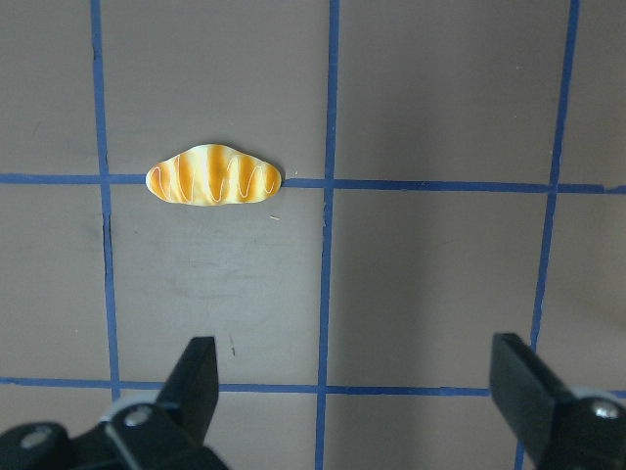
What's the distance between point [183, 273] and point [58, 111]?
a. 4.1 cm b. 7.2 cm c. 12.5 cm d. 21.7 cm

d

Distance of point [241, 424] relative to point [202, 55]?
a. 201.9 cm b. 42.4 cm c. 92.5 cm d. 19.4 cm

b

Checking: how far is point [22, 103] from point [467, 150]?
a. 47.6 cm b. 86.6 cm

a

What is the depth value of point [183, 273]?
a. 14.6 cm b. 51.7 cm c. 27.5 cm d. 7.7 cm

b

